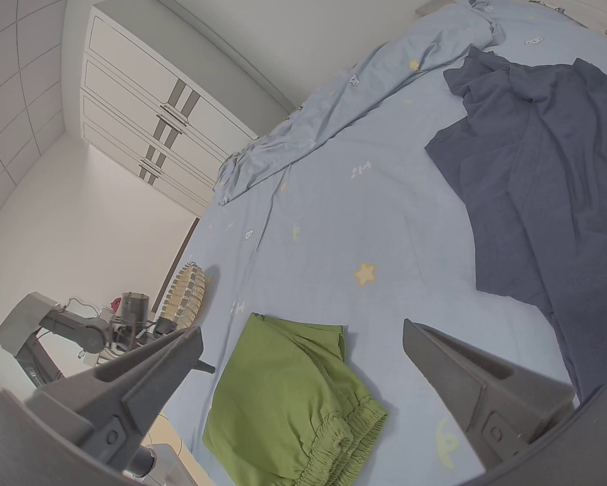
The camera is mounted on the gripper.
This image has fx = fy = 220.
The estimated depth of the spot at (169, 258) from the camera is 129.5 inches.
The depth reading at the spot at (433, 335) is 2.9 inches.
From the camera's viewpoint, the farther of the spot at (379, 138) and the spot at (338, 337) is the spot at (379, 138).
